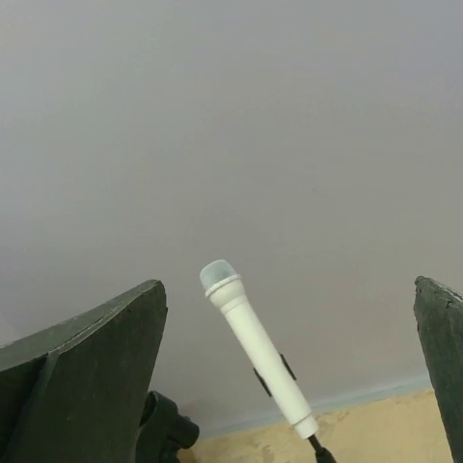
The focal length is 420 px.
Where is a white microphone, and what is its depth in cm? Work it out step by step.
Position in the image: (221, 282)
Endpoints: (210, 263), (304, 438)
Size in pixels = √((304 − 210)² + (438 − 263)²) = 199 px
Real size ≈ 23.0 cm
Depth = focal length × real size / size in pixels = 420 × 23.0 / 199 = 48.5 cm
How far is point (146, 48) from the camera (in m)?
0.593
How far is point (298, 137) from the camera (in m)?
0.626
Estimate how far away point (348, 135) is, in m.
0.616
